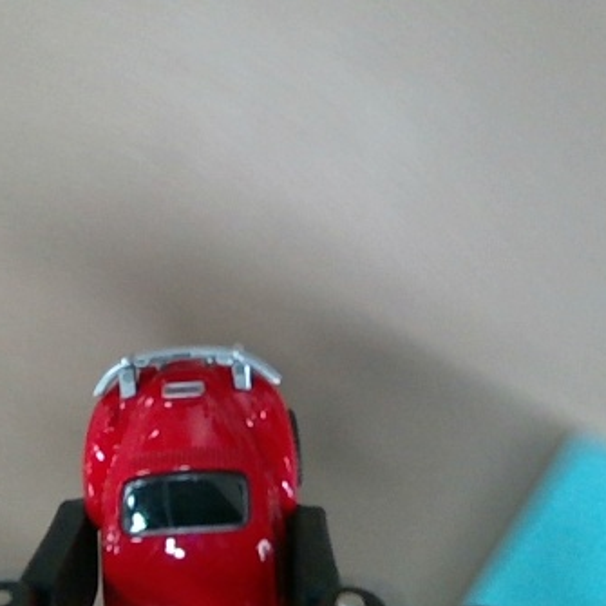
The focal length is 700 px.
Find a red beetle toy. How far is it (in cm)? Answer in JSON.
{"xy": [192, 445], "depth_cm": 13.9}
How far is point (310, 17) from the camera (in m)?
0.29
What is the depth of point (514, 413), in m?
0.31
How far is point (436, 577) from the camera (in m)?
0.32
